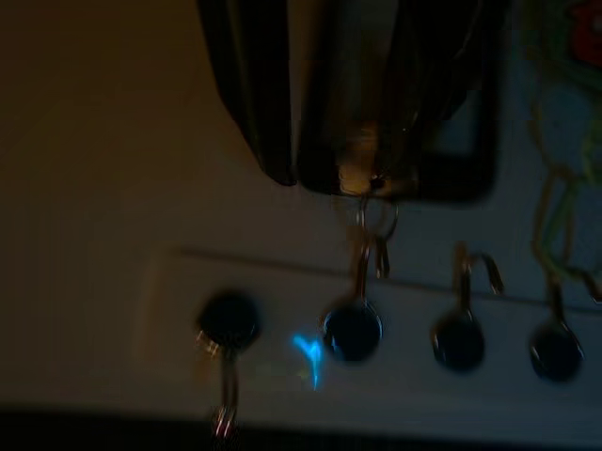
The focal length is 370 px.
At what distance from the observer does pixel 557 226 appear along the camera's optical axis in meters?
0.135

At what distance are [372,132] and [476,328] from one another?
0.075 metres

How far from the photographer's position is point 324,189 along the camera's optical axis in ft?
0.384

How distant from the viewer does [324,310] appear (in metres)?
0.120

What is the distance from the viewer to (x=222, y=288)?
115 millimetres

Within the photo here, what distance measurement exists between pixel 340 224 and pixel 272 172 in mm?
35

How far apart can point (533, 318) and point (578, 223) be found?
1.50 inches

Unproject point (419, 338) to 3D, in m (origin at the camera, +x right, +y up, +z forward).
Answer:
(0.038, -0.036, 0.125)

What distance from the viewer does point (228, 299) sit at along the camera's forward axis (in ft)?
0.377

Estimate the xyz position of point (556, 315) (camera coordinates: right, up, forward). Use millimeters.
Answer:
(89, -30, 134)

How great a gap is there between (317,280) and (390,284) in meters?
0.024

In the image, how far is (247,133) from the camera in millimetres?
82

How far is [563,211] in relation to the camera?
0.444 feet

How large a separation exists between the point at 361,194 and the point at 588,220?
87 mm

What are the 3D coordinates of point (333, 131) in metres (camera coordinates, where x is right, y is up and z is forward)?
(0.009, 0.031, 0.116)

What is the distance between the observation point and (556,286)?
134 mm

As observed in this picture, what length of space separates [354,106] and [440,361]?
3.47 inches

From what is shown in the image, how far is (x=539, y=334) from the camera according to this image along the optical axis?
132 millimetres
